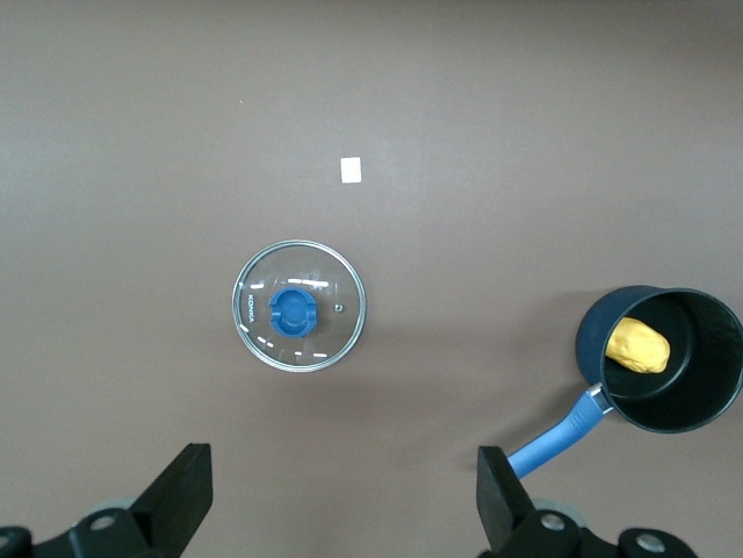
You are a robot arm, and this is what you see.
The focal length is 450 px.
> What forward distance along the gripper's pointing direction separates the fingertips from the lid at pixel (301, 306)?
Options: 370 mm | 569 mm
370 mm
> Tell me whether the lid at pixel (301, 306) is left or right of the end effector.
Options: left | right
left
